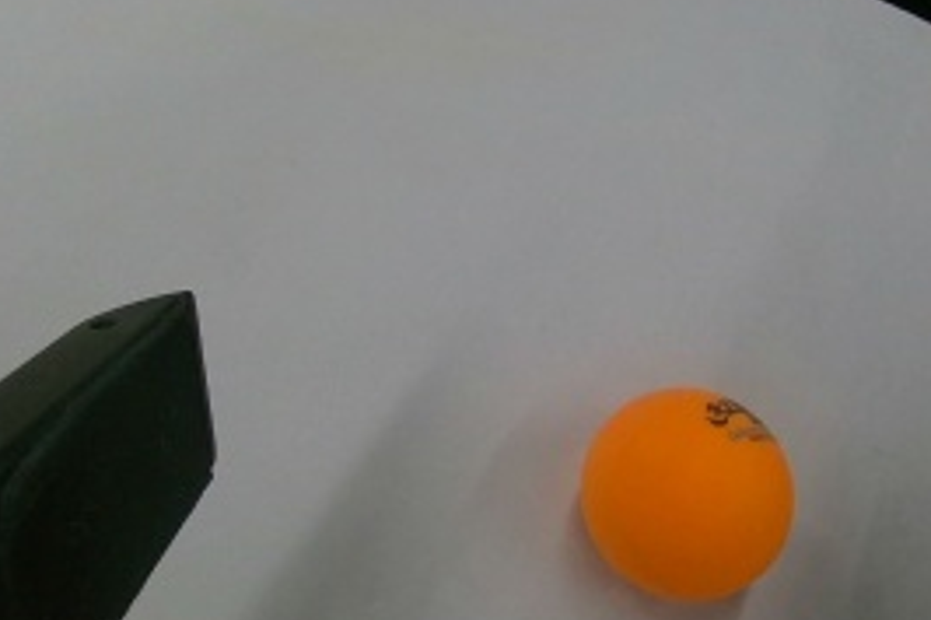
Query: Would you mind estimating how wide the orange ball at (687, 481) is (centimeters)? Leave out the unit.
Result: 3.8
